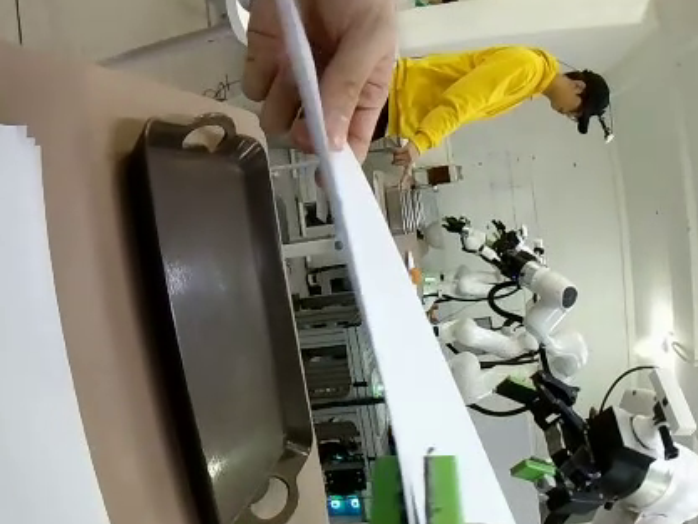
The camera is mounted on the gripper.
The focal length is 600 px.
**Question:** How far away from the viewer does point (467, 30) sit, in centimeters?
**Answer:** Looks like 387.9 centimeters.

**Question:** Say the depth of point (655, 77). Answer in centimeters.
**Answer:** That's 383.8 centimeters.

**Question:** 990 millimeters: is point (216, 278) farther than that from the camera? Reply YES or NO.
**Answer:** NO

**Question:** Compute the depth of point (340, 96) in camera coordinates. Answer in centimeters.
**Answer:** Depth: 27.3 centimeters.

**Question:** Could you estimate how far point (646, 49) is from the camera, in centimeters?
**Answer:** Around 391.2 centimeters.

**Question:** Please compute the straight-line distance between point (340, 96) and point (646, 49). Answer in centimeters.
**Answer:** roughly 450.9 centimeters

